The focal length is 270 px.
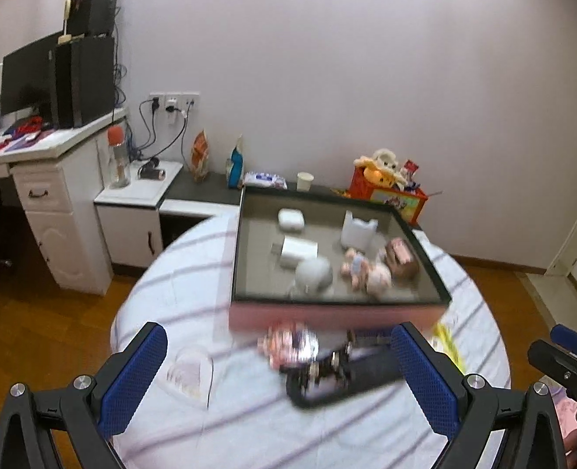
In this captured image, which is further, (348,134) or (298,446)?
(348,134)

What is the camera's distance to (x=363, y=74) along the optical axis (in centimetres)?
104.0

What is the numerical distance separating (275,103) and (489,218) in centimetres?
161.8

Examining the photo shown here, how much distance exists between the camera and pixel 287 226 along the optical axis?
44.2 centimetres

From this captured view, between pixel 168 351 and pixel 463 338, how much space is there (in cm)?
40.0

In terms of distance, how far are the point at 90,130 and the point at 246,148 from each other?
0.718 meters

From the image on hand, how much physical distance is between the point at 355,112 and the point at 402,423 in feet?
4.033

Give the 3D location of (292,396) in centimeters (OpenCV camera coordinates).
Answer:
(0.5, 15.6, 22.7)

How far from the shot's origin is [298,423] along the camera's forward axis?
211mm

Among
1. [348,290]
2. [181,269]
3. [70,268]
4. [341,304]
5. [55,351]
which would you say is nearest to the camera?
[341,304]

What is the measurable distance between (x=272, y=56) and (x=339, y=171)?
0.652 meters

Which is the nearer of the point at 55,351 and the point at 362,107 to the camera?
the point at 55,351

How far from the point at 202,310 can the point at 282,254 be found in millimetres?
133

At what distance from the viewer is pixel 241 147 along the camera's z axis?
44.77 inches

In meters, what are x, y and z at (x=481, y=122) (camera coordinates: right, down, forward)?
(1.102, -0.644, 1.147)

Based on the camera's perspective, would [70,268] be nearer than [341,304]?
No

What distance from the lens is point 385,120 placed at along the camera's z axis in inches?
46.26

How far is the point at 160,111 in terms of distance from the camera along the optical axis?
3.487 ft

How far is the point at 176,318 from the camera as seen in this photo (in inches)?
10.97

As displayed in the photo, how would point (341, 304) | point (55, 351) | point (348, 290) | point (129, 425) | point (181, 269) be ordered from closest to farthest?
point (129, 425), point (341, 304), point (181, 269), point (348, 290), point (55, 351)

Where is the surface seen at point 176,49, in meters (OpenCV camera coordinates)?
(-0.481, -0.828, 0.912)

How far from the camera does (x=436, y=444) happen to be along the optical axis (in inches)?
7.59

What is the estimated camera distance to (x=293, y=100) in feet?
3.647
